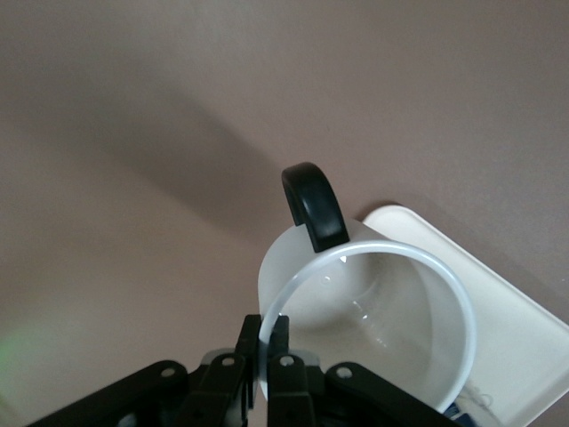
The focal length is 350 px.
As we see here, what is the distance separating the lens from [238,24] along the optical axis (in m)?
0.335

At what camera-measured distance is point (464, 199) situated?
0.358 meters

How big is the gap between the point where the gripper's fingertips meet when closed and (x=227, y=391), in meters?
0.069

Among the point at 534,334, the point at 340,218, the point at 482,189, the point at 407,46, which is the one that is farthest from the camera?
the point at 534,334

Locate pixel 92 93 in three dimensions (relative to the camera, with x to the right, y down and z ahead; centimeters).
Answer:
(-20.7, -13.1, 36.3)

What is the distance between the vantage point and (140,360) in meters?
0.440

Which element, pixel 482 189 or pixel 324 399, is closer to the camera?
pixel 324 399

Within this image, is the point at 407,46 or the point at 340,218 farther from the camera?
the point at 407,46

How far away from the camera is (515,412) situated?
16.12 inches

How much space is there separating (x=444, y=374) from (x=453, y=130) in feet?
0.855

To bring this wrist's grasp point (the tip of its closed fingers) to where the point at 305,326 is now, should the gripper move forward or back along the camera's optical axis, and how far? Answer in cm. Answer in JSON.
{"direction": "forward", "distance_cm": 6.6}

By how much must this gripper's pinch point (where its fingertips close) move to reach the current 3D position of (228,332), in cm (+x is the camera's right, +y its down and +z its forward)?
(-6.2, 7.8, 25.5)

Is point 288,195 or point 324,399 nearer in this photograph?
point 324,399

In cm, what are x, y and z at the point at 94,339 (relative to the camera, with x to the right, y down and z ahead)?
(-24.7, 15.6, 43.8)

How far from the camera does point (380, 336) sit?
0.212 meters

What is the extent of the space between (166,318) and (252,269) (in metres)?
0.129

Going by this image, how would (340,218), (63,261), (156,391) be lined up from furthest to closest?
(63,261) → (340,218) → (156,391)

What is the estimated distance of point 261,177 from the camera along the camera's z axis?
1.214 feet

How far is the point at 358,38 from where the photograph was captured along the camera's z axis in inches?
12.98

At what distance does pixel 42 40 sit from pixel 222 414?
426 mm

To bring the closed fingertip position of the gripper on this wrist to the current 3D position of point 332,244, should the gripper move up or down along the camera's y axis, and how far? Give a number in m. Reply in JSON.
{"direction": "up", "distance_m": 0.051}

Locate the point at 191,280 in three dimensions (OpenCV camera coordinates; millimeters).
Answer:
(-113, 75, 406)

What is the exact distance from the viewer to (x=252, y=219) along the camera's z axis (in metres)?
0.382

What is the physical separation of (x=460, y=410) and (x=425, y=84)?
0.302 m

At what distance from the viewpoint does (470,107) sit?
0.336m

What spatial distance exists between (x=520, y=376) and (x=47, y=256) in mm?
579

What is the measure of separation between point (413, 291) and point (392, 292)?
2.2 cm
